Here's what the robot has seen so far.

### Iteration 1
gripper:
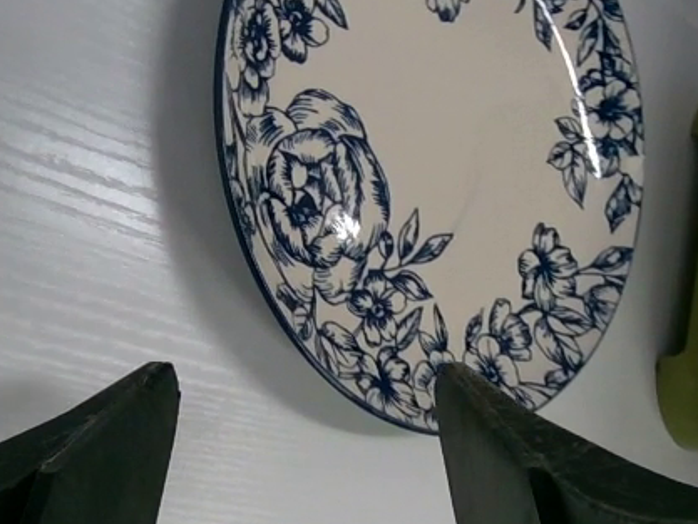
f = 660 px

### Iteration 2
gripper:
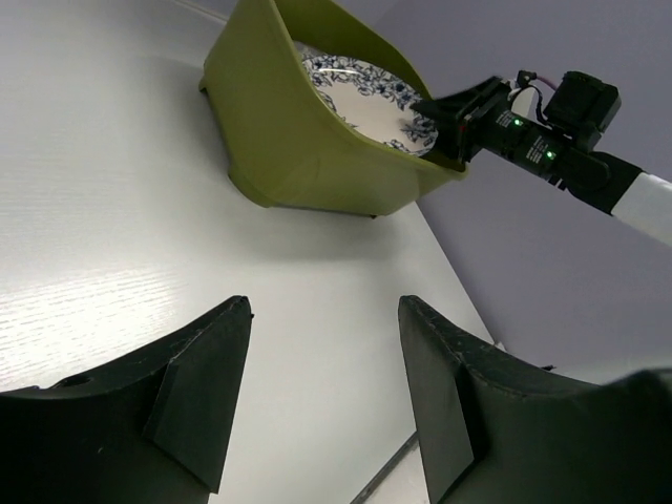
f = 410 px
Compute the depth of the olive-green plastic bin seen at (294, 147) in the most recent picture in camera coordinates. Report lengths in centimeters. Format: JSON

{"estimate_cm": 44.9}

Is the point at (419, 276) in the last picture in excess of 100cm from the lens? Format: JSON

{"estimate": false}

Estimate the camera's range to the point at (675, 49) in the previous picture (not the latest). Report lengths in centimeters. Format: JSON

{"estimate_cm": 36.9}

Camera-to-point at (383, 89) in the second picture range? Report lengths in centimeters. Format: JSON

{"estimate_cm": 59.6}

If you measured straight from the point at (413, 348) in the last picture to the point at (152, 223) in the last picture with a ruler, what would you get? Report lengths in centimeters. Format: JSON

{"estimate_cm": 33.3}

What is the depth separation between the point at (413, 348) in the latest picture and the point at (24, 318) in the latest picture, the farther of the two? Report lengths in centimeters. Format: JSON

{"estimate_cm": 15.2}

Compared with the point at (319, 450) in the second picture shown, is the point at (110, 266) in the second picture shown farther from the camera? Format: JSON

{"estimate": false}

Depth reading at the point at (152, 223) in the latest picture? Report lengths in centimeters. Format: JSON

{"estimate_cm": 38.7}

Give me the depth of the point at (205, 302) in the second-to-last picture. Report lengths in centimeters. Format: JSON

{"estimate_cm": 19.8}

